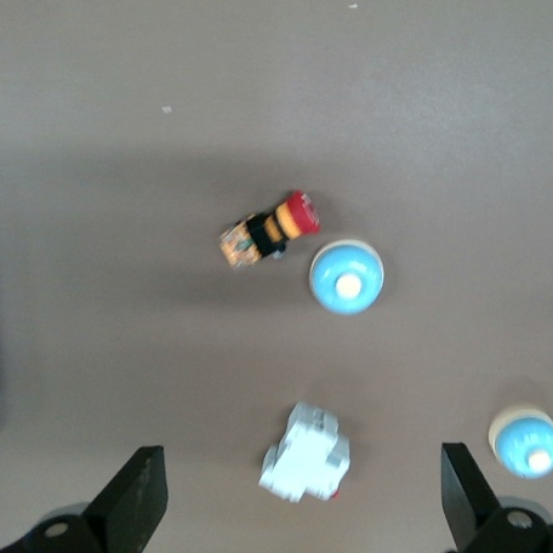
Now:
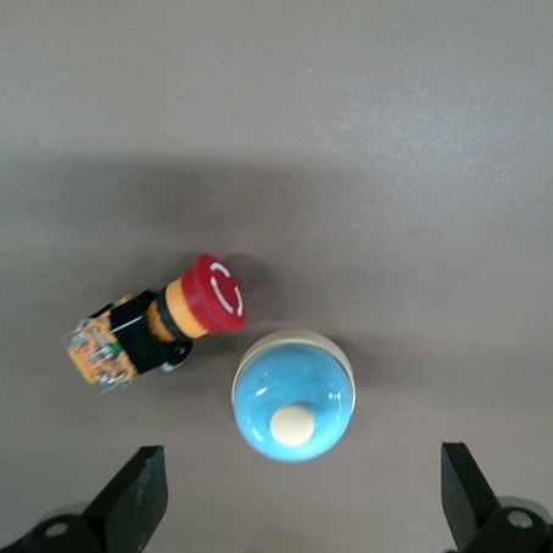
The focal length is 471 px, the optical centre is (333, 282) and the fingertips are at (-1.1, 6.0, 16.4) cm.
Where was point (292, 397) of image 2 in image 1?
[348, 271]
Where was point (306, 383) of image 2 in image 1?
[355, 265]
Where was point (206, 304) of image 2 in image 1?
[299, 218]
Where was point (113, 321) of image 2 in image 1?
[249, 226]
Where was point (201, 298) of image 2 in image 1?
[297, 214]
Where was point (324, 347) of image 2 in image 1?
[365, 247]
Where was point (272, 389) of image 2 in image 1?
[336, 267]
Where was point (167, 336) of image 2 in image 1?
[276, 237]
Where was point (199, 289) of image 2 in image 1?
[296, 208]
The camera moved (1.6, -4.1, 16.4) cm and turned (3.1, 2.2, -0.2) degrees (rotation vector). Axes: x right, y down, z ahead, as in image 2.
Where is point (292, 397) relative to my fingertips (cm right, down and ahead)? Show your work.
In image 1: (348, 271)
Lens distortion: small
With the camera's turn undone = (348, 271) rotated by (-3.1, -2.2, 0.2) degrees = (330, 297)
Disparity in y = 297 - 397 = -100 px
Pixels from centre = 297 - 282 = 15 px
Depth = (focal length × move down - pixels from centre × move ahead) / disparity = (471 × (-4.1) - 15 × 16.4) / (-100) = (-1931.1 - 246) / (-100) = -2177.1 / (-100) = 21.8 cm
Right of the camera = (x - centre x) × depth / focal length = (292 - 333) × 21.8 / 471 = -1.9 cm
Down from the camera = (y - centre y) × depth / focal length = (397 - 282) × 21.8 / 471 = 5.3 cm
From the fingertips = (right, down, depth) - fingertips = (-1.9, 5.3, 21.8) - (-1.1, 6.0, 16.4) = (-0.8, -0.7, 5.4) cm
Between the fingers? no
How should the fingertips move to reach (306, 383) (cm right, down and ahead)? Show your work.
In image 1: (355, 265)
Lens distortion: small
With the camera's turn undone = (355, 265) rotated by (-3.1, -2.2, 0.2) degrees = (337, 291)
Disparity in y = 291 - 383 = -92 px
Pixels from centre = 291 - 282 = 9 px
Depth = (focal length × move down - pixels from centre × move ahead) / disparity = (471 × (-4.1) - 9 × 16.4) / (-92) = (-1931.1 - 147.6) / (-92) = -2078.7 / (-92) = 22.6 cm
Right of the camera = (x - centre x) × depth / focal length = (306 - 333) × 22.6 / 471 = -1.3 cm
Down from the camera = (y - centre y) × depth / focal length = (383 - 282) × 22.6 / 471 = 4.8 cm
From the fingertips = (right, down, depth) - fingertips = (-1.3, 4.8, 22.6) - (-1.1, 6.0, 16.4) = (-0.2, -1.2, 6.2) cm
Between the fingers? no
